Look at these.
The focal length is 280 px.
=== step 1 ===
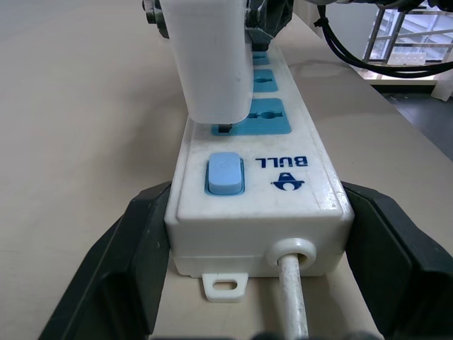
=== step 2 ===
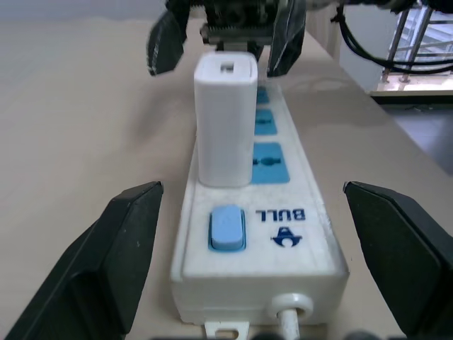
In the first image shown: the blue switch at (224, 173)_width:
1.2 centimetres
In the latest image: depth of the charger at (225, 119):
11.0 centimetres
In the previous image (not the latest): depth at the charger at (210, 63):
8.4 centimetres
